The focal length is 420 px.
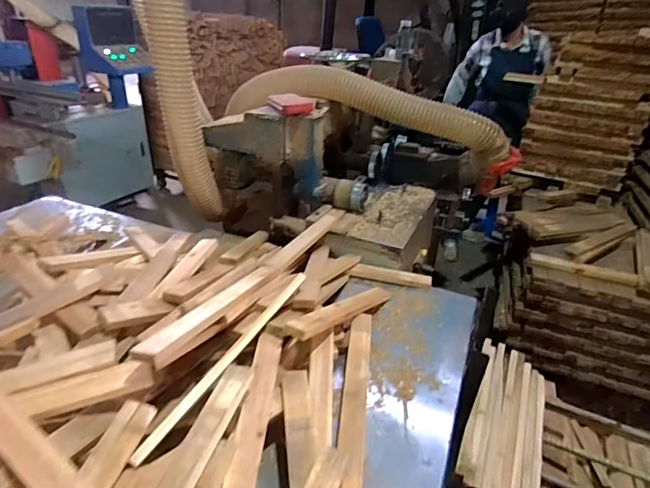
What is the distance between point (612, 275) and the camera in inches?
66.55

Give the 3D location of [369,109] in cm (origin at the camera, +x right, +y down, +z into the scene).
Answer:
(19.7, -60.4, 187.9)

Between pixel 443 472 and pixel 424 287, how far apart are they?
642 mm

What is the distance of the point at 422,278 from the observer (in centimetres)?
137.1

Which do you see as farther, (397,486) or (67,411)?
(397,486)

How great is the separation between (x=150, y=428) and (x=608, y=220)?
231.9cm

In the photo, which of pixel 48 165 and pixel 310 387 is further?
pixel 48 165

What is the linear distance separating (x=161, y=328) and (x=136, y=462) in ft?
0.754

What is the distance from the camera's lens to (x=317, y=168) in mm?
1523

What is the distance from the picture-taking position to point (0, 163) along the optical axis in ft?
7.112

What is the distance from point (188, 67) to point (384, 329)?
108.9 cm

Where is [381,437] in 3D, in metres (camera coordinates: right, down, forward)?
(0.112, 0.386, 0.838)

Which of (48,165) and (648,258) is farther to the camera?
(48,165)

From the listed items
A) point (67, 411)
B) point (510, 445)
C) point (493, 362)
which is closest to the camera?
point (67, 411)

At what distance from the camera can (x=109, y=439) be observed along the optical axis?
2.061ft

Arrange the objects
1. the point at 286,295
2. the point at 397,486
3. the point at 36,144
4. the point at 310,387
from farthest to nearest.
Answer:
the point at 36,144, the point at 286,295, the point at 310,387, the point at 397,486

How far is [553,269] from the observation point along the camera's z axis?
175.0 cm

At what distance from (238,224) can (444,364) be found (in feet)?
4.331

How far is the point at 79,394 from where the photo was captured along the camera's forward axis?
0.659m

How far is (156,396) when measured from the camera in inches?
30.24

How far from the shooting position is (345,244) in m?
1.452

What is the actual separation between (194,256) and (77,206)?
1.104 meters

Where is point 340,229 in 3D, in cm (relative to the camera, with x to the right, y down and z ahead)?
(5.2, -5.1, 147.7)
